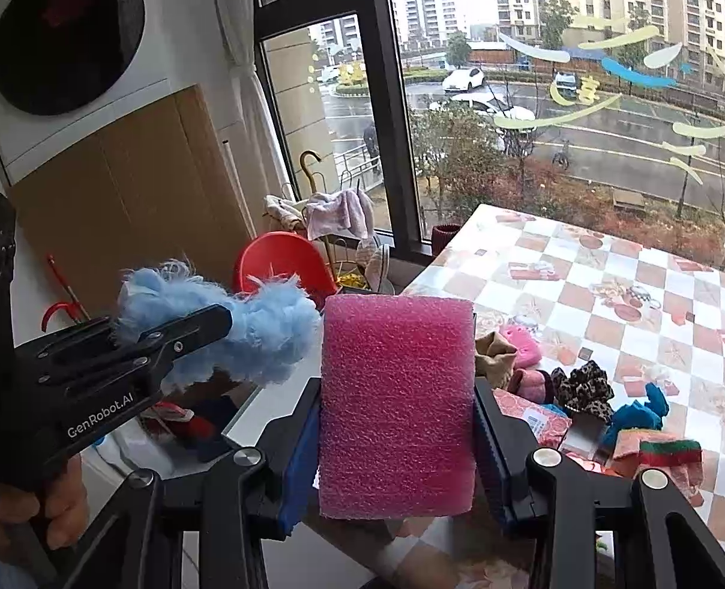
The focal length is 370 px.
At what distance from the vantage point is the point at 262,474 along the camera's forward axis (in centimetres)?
7.7

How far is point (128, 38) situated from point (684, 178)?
162.4cm

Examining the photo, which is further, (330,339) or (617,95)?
(617,95)

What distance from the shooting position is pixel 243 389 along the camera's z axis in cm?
130.5

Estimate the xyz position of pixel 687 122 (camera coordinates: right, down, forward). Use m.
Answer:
(0.834, -0.456, 0.605)

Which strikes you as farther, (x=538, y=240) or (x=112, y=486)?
(x=112, y=486)

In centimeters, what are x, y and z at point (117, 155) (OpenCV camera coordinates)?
(-62.3, -33.9, 73.2)

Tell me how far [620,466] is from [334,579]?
80.2 centimetres

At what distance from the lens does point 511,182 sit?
1.08 meters

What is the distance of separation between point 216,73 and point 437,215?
41.03 inches

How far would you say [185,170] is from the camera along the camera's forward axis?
870 millimetres

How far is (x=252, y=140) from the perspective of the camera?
4.436 feet

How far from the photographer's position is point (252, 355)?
0.711ft

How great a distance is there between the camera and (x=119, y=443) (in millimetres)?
940

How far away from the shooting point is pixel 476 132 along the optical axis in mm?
1048

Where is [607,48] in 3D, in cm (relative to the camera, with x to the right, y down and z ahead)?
(61.0, -64.0, 63.8)

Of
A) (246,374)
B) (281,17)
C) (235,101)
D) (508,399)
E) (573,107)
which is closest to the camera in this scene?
(246,374)

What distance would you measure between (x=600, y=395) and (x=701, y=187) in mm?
812

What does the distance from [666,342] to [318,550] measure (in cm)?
94.4

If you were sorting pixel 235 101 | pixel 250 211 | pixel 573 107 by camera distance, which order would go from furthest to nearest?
1. pixel 250 211
2. pixel 235 101
3. pixel 573 107

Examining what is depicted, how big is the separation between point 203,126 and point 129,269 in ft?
1.39

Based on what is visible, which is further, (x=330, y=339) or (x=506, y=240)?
(x=506, y=240)

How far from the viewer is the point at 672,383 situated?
39.2 cm
